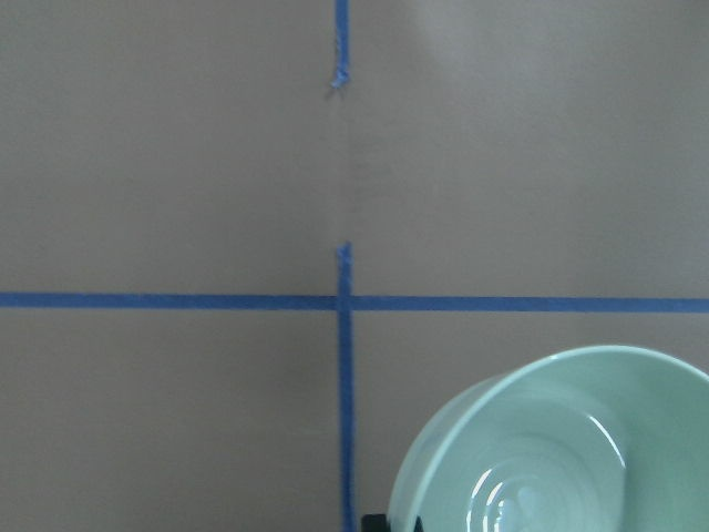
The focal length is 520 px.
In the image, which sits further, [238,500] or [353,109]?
[353,109]

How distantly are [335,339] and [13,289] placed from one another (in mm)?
206

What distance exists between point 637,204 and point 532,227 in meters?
0.082

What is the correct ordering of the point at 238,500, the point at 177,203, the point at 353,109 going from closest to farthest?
the point at 238,500
the point at 177,203
the point at 353,109

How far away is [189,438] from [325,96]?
245 mm

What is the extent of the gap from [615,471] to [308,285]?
20.3 centimetres

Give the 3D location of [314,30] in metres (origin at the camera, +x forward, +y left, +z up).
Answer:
(0.376, 0.030, 0.174)

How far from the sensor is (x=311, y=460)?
1.049 ft

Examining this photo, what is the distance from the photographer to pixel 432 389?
13.17 inches

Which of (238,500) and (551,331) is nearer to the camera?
(238,500)

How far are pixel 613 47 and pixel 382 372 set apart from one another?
30.4 cm

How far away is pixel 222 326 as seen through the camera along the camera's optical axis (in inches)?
13.03

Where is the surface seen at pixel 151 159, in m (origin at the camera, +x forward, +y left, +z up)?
(0.348, 0.138, 0.074)

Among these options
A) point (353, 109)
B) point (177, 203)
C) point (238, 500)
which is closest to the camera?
point (238, 500)

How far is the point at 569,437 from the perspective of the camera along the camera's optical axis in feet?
0.691

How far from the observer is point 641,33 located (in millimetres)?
398

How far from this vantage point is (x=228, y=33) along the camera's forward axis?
0.370 meters

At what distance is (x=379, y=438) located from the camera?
32.6 centimetres

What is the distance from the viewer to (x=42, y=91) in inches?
13.81

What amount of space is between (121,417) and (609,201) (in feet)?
1.178

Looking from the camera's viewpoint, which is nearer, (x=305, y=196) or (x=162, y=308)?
(x=162, y=308)

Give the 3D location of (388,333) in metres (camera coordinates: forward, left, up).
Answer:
(0.339, -0.022, -0.042)

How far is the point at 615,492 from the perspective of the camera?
208 mm
